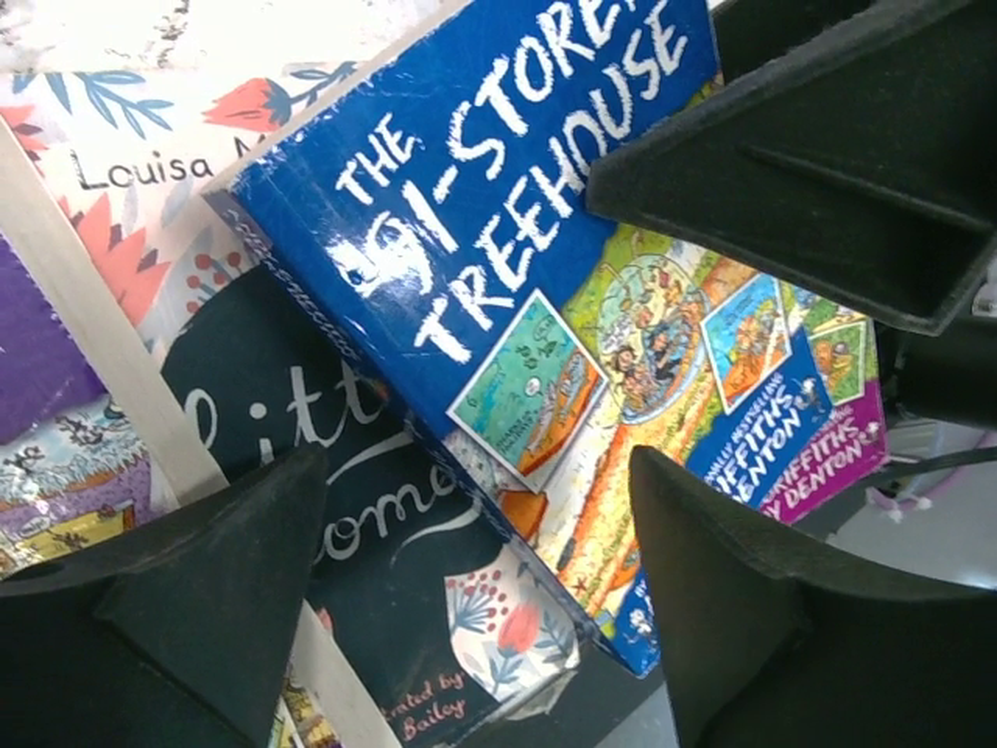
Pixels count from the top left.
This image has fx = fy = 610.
<question>Suppose the purple book at (846,451) slid a tiny bit left within the picture. Would its on-screen distance from the blue book at (546,338) grow?</question>
<answer>no</answer>
<question>To crop the purple book at (846,451) out of the photo while keeping the blue book at (546,338), which edge should you trim from: top or bottom?</question>
<answer>bottom</answer>
<question>Which way, right or left, should you tell someone standing in front of the camera and facing it to turn so the purple book at (846,451) is straight ahead?</question>
<answer>left</answer>
<question>If the blue book at (546,338) were perfectly sharp in this shot, would any blur on the purple book at (846,451) come from it being behind the focus or in front of the focus?</question>
<answer>behind the focus</answer>
